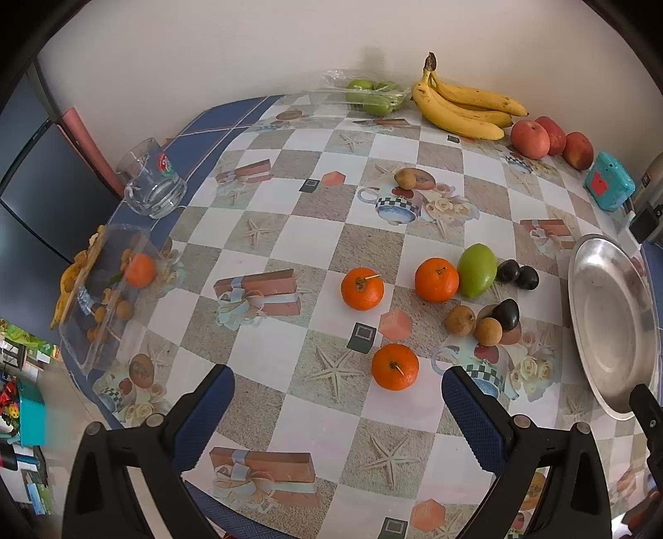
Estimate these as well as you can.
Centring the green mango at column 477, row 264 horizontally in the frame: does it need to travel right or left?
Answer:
left
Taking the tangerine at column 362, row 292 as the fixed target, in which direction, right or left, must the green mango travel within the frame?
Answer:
left
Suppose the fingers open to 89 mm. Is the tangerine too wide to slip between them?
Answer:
No
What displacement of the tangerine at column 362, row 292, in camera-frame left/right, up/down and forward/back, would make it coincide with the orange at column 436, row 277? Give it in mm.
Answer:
right: 61, then up: 12, then back: 6
